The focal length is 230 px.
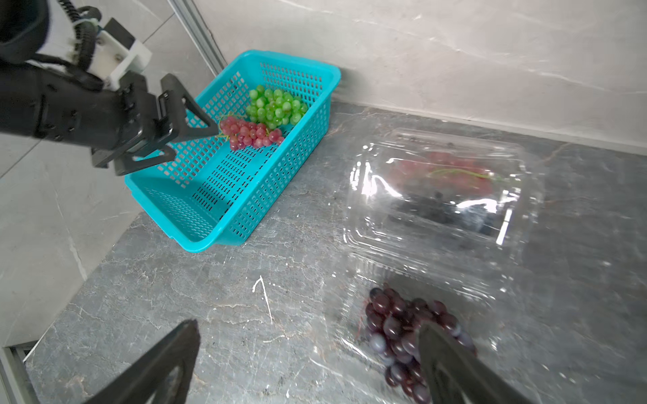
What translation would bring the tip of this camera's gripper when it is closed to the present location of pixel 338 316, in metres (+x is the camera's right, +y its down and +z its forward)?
(0.036, 0.094, 0.214)

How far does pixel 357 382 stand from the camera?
27.3 cm

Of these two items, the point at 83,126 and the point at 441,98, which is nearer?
the point at 83,126

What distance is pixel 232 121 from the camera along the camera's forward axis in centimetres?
47.5

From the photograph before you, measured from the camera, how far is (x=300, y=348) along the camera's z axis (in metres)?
0.303

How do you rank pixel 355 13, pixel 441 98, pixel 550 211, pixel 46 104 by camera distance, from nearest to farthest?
pixel 46 104
pixel 550 211
pixel 355 13
pixel 441 98

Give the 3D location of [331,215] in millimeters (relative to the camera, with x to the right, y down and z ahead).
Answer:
(34, 20, 380)

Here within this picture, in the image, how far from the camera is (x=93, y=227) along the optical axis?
1.627 ft

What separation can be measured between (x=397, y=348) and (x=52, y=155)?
0.624m

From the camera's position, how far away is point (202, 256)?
408 mm

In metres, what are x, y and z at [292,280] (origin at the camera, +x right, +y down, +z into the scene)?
(-0.029, 0.111, 0.347)

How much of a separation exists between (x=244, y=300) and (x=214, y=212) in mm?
170

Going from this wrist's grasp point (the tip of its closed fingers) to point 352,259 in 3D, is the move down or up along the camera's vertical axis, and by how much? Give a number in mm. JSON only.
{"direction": "down", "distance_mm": 29}

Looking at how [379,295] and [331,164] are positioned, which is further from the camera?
[331,164]

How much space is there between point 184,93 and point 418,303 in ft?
1.097

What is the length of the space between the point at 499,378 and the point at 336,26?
475 mm

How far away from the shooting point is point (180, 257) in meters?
0.419

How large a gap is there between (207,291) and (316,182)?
0.823ft

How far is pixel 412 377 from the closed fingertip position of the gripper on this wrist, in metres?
0.220

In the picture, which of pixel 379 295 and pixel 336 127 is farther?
pixel 336 127

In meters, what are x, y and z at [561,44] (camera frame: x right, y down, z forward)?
(0.293, -0.172, 0.265)

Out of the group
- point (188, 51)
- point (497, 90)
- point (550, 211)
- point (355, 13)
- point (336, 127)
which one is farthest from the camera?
point (188, 51)

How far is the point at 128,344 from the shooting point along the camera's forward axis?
1.205 feet

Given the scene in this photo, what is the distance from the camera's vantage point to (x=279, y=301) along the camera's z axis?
338mm

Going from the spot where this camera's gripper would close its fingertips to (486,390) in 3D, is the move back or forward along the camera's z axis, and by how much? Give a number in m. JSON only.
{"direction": "back", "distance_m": 0.028}

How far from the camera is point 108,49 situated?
230 mm

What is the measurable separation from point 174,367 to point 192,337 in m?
0.011
